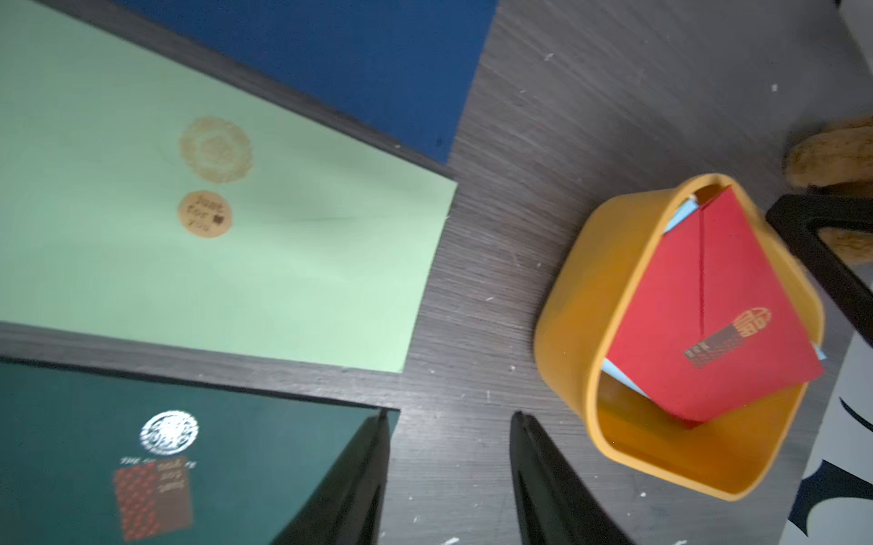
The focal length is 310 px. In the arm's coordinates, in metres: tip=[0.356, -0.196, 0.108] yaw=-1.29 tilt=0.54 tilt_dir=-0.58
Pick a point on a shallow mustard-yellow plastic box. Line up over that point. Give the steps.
Shallow mustard-yellow plastic box: pixel (716, 458)
Going straight down, the gripper lands at: (380, 339)
Error right in the image ≈ 0.244 m
Error up in the image ≈ -0.110 m
Image right, in the arm's axes = (cos(yaw), sin(yaw)) = (cos(-1.29), sin(-1.29)) = (0.277, -0.961)
Image up, in the arm's axes = (-sin(yaw), cos(yaw)) = (0.961, 0.277)
Move = error right · image right + error up · image up = 0.244 · (0.277, -0.961) + (-0.110) · (0.961, 0.277) = (-0.038, -0.265) m
Target = tip + move = (0.356, -0.196) + (-0.038, -0.265) = (0.318, -0.461) m
Distance to move = √((-0.038)² + (-0.265)²) = 0.268 m
Lined up before the move (within 0.02 m)? 0.268 ≥ 0.02, so no
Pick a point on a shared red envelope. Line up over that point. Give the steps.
Shared red envelope: pixel (710, 345)
Going straight down, the gripper lands at: (380, 339)
Error right in the image ≈ 0.213 m
Error up in the image ≈ -0.018 m
Image right, in the arm's axes = (cos(yaw), sin(yaw)) = (cos(-1.29), sin(-1.29)) = (0.277, -0.961)
Image up, in the arm's axes = (-sin(yaw), cos(yaw)) = (0.961, 0.277)
Move = error right · image right + error up · image up = 0.213 · (0.277, -0.961) + (-0.018) · (0.961, 0.277) = (0.042, -0.210) m
Target = tip + move = (0.356, -0.196) + (0.042, -0.210) = (0.398, -0.406) m
Distance to move = √(0.042² + (-0.210)²) = 0.214 m
Lined up before the move (within 0.02 m)? 0.214 ≥ 0.02, so no
